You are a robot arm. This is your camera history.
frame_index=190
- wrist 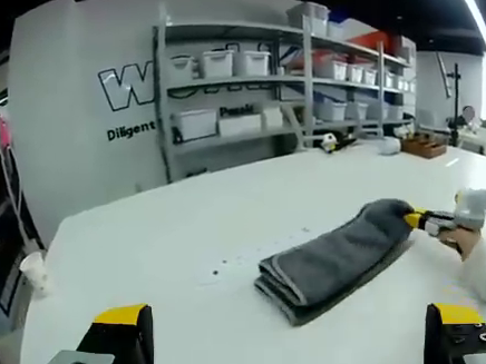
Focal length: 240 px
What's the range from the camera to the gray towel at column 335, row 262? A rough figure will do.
335 millimeters.
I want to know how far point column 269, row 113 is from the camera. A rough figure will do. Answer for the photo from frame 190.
2530 millimeters.
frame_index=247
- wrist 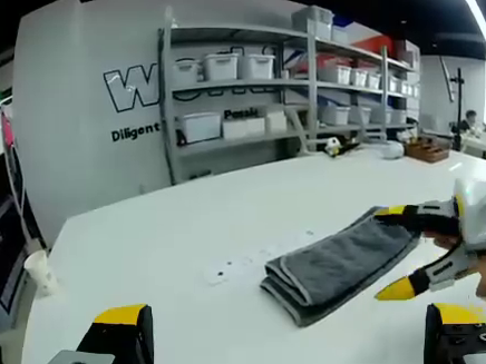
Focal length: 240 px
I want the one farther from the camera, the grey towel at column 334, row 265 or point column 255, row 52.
Point column 255, row 52.
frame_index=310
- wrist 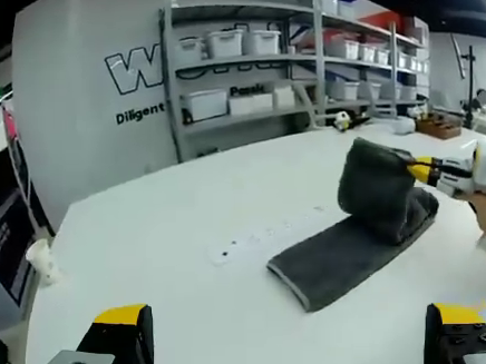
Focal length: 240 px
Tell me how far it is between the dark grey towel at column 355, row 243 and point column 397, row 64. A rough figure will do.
3768 millimeters.
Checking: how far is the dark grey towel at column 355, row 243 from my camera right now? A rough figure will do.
354 millimeters.
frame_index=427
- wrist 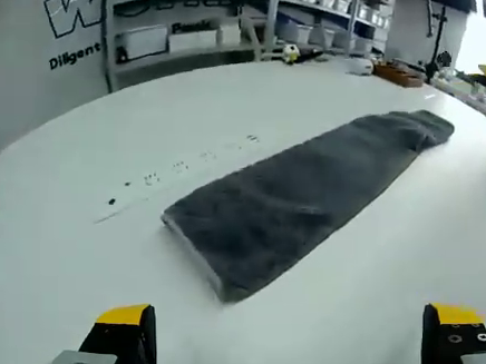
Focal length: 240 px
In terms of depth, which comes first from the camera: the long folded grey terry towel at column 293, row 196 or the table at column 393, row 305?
The table.
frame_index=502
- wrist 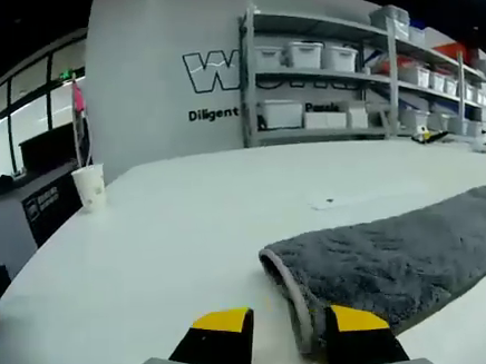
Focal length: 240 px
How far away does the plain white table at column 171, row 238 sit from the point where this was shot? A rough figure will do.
276 millimeters.
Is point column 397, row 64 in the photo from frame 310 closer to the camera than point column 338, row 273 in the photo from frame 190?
Nope.
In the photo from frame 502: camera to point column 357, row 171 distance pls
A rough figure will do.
471 millimeters.
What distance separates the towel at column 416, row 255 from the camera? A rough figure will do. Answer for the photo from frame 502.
146 millimeters.
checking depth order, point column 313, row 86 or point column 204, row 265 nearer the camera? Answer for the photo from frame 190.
Point column 204, row 265.
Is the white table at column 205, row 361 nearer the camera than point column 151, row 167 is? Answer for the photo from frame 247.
Yep.
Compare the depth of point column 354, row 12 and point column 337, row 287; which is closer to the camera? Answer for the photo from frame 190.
Point column 337, row 287.
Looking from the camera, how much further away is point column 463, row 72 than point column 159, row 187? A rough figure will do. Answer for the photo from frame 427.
1809 millimeters.
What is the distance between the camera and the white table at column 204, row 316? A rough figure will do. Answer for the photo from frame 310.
291 millimeters.
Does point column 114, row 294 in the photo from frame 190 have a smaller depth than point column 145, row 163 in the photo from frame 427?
Nope.
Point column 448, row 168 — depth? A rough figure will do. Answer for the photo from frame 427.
326 millimeters.
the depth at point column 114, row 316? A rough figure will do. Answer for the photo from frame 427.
87 millimeters.
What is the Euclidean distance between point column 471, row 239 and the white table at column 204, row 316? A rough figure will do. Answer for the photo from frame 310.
517 millimeters.
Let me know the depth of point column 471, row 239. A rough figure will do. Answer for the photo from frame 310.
293 millimeters.
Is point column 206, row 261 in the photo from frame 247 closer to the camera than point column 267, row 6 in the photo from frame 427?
Yep.
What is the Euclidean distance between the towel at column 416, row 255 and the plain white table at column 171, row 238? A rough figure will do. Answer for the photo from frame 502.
263 millimeters.
